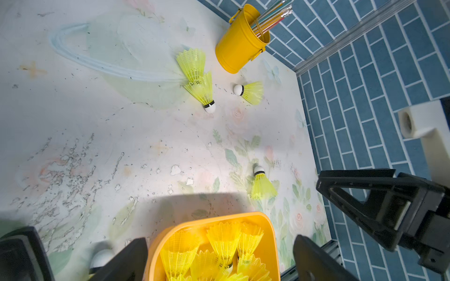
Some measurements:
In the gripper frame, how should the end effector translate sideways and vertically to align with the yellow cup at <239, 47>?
5.0 centimetres right, 12.5 centimetres up

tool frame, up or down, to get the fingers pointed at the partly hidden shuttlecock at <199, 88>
Up

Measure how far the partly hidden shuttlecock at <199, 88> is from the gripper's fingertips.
Around 29.6 centimetres

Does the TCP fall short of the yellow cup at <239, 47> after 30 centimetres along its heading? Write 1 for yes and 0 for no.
1

